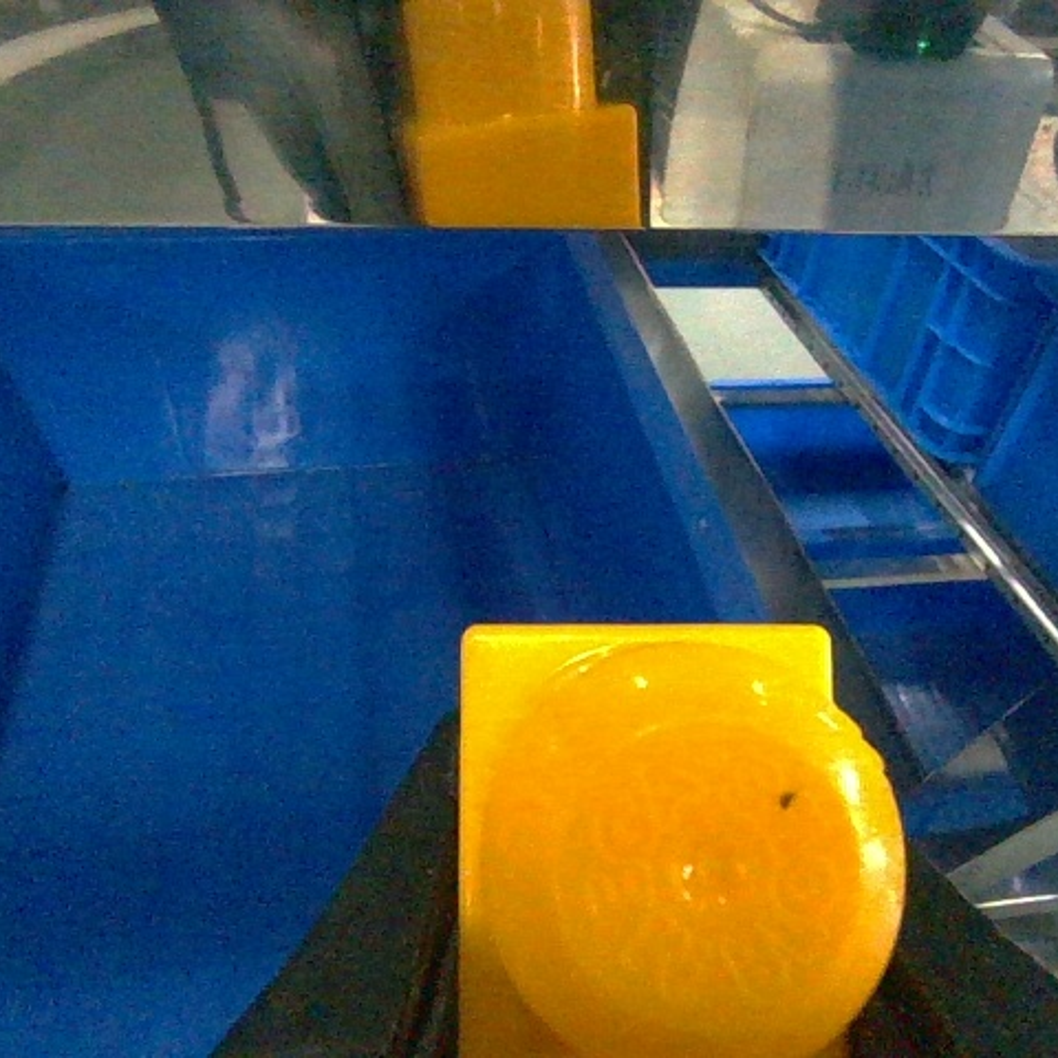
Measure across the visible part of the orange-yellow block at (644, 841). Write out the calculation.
True size ≈ 3.3 cm
Edges: (461, 841), (902, 841)
Apparent size = 902 - 461 = 441 px
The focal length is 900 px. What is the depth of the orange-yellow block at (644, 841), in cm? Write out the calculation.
Distance = focal length · true size / apparent size = 900 · 3.3 / 441 = 6.7 cm
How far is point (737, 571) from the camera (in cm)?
32.2
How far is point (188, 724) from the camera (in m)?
0.462
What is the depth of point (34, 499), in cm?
52.0
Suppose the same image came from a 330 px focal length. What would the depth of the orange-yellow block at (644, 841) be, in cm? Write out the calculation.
Distance = focal length · true size / apparent size = 330 · 3.3 / 441 = 2.5 cm
